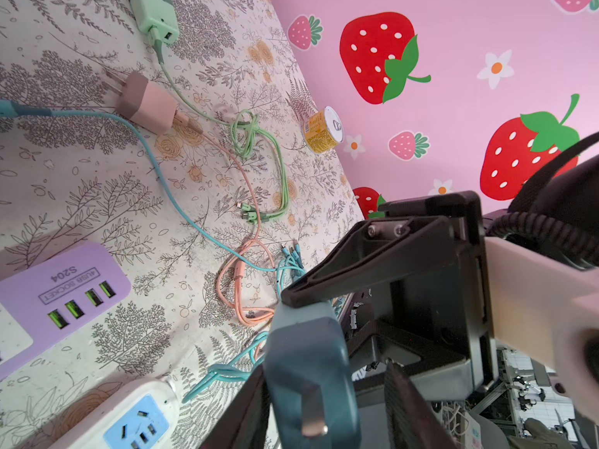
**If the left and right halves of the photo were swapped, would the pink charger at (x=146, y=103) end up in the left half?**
no

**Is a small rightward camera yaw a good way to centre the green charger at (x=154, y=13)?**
no

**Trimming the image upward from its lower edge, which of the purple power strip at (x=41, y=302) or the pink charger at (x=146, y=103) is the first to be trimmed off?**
the purple power strip

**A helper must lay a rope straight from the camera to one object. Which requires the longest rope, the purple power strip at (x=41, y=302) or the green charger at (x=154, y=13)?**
the green charger

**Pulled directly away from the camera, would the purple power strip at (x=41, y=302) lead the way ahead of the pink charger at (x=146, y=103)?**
no

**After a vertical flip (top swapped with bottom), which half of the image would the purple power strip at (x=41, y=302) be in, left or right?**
left

